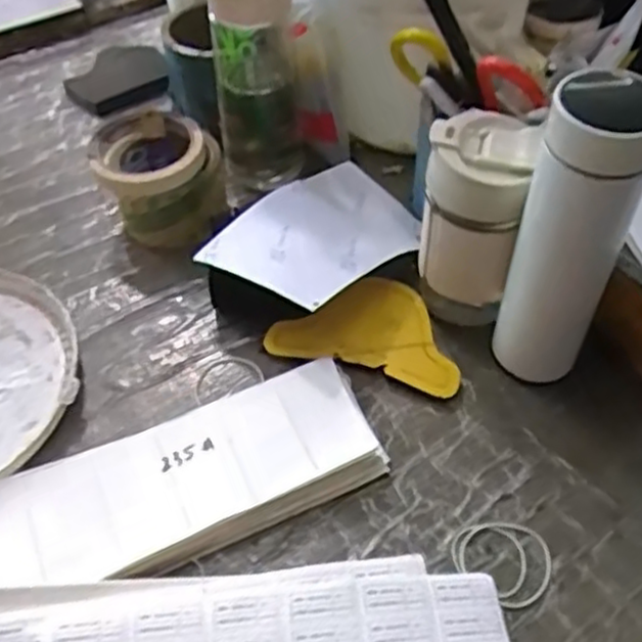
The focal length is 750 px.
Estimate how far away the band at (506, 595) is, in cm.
47.4
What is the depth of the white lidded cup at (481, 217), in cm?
55.6
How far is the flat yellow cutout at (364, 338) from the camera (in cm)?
58.6
